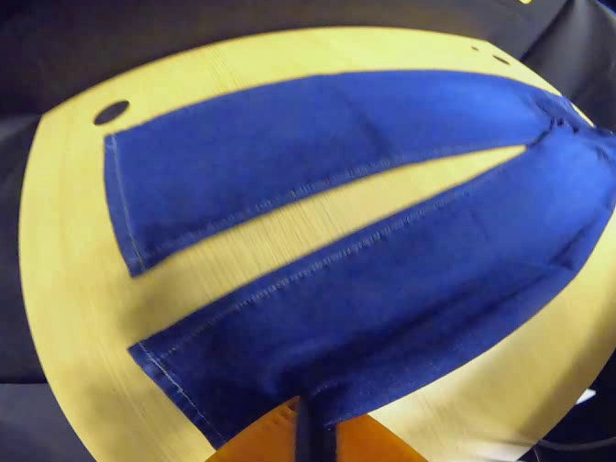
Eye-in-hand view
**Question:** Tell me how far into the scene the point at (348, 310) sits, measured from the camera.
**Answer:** Close to 19.7 cm.

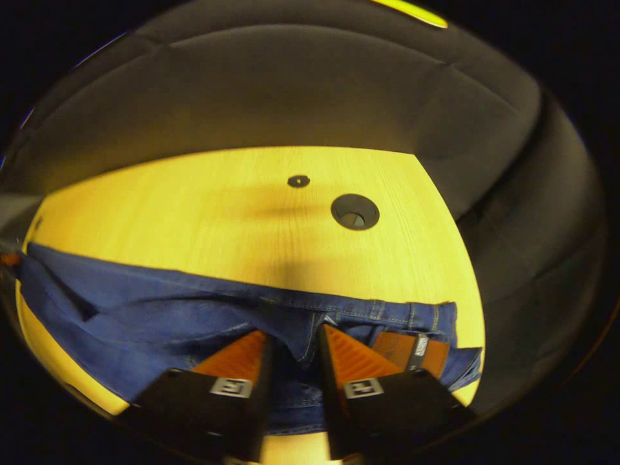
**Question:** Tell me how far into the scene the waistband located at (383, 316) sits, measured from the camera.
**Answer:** Close to 15.0 cm.

